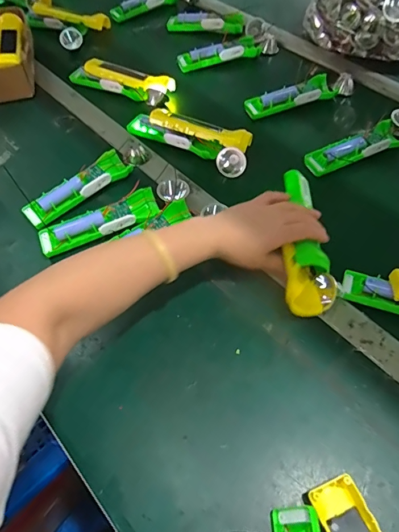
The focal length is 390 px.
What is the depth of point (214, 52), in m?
0.761
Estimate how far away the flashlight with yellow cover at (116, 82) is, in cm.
72.2
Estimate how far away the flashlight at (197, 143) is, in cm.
62.7
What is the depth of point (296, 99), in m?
0.673
